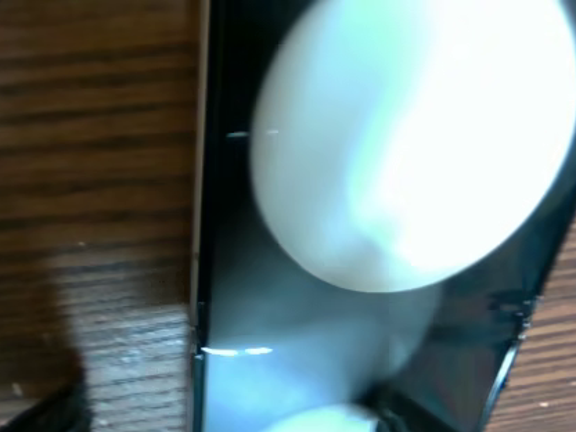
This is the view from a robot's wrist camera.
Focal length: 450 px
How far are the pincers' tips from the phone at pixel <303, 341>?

approx. 2.2 centimetres

